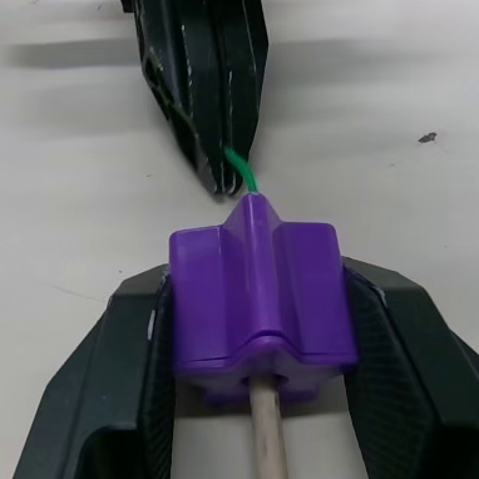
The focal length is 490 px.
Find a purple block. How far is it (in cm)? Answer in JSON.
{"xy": [261, 307], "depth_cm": 7.4}
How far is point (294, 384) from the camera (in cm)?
8.5
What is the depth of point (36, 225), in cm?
11.6
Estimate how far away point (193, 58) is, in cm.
11.4
